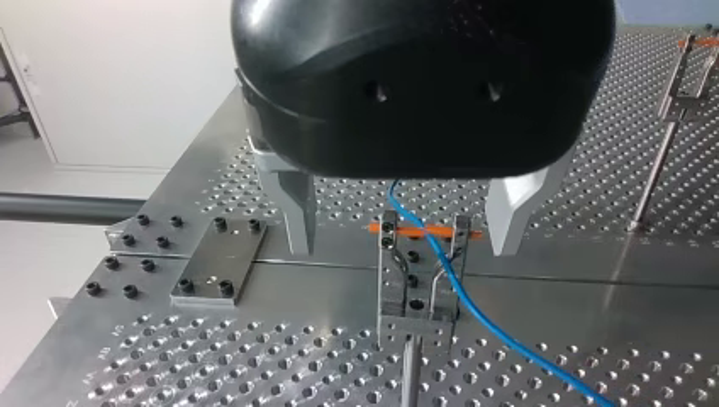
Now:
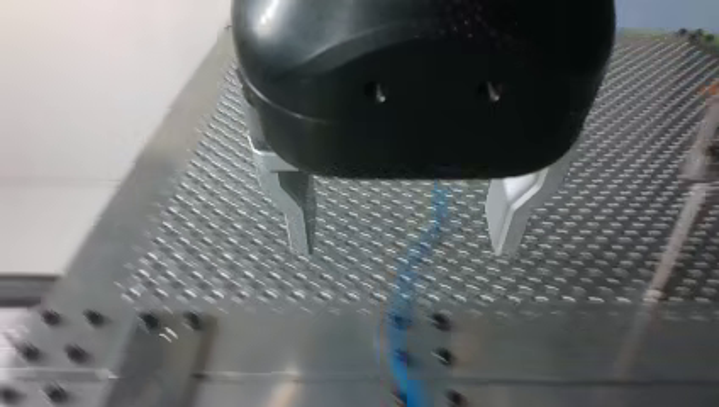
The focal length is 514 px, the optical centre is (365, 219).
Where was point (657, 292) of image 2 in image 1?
[639, 223]
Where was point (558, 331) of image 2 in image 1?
[549, 247]
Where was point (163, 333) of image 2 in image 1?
[233, 232]
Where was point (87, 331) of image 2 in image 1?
[172, 230]
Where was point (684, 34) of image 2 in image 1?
[710, 29]
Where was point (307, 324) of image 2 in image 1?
[343, 234]
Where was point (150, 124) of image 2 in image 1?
[208, 118]
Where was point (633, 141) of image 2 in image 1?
[640, 116]
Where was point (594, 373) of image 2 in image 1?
[574, 275]
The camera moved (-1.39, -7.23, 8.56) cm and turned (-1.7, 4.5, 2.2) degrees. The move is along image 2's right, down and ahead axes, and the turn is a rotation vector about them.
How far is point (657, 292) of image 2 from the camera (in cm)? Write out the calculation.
Match in image 1: (639, 223)
Lens distortion: small
Without the rotation = (639, 223) rotated by (1.7, -4.5, -2.2) degrees = (589, 198)
Shift in y = 198 − 292 = -94 px
Pixels from centre = 198 − 219 = -21 px
Depth = (focal length × move down − pixels from centre × move ahead) / shift = (514 × (-7.23) − (-21) × 8.56) / (-94) = (-3716.22 − (-179.76)) / (-94) = -3536.46 / (-94) = 37.6 cm
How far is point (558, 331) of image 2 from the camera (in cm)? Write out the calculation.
Match in image 1: (549, 247)
Lens distortion: small
Without the rotation = (549, 247) rotated by (1.7, -4.5, -2.2) degrees = (505, 225)
Shift in y = 225 − 331 = -106 px
Pixels from centre = 225 − 219 = 6 px
Depth = (focal length × move down − pixels from centre × move ahead) / shift = (514 × (-7.23) − 6 × 8.56) / (-106) = (-3716.22 − 51.36) / (-106) = -3767.58 / (-106) = 35.5 cm
